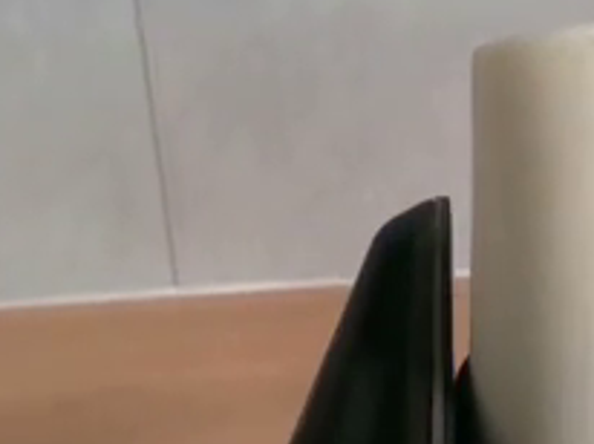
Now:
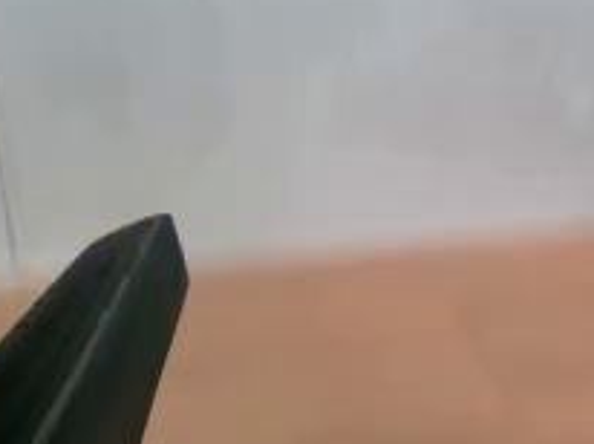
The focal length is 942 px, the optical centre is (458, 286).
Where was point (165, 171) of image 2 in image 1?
[320, 192]
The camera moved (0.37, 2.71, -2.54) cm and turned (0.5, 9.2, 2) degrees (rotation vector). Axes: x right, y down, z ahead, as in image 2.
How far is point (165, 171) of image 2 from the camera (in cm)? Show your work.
Same point in image 1: (320, 192)
Lens distortion: small
With the camera's turn undone = (320, 192) rotated by (-0.5, -9.2, -2) degrees = (157, 205)
Disparity in y = 205 - 171 = 34 px
Pixels from centre = 205 - 286 = -81 px
Depth = (focal length · move down - pixels from centre · move ahead) / disparity = (942 · 2.71 - (-81) · (-2.54)) / 34 = (2552.82 - 205.74) / 34 = 2347.08 / 34 = 69.0 cm
